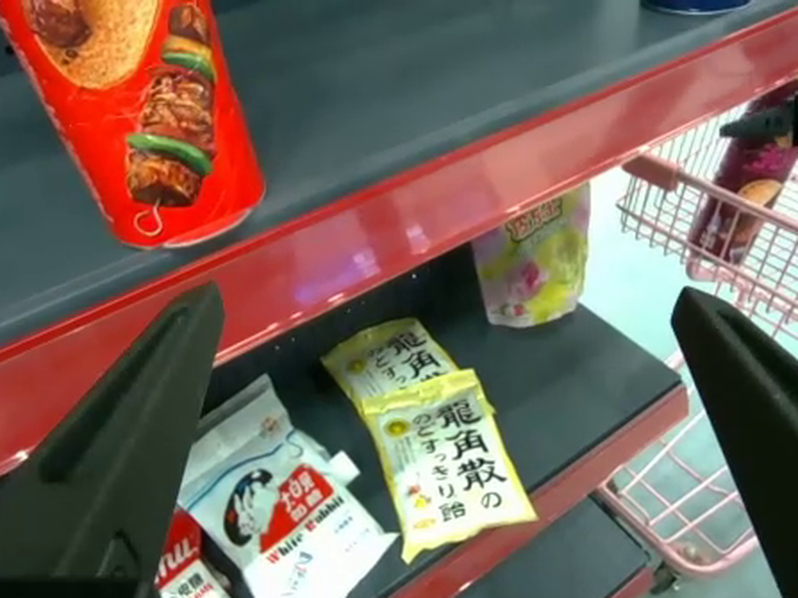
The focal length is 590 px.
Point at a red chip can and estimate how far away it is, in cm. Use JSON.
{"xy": [120, 56], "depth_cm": 18.3}
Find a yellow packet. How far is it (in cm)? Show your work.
Location: (454, 484)
Opposite edges: (386, 480), (502, 442)
Size in pixels = sqrt((502 - 386)^2 + (480 - 442)^2) = 122 px
True size: about 12.5 cm
Depth = focal length * true size / size in pixels = 590 * 12.5 / 122 = 60.5 cm
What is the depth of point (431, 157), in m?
0.27
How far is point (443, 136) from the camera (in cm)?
27.1
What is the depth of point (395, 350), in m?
0.72
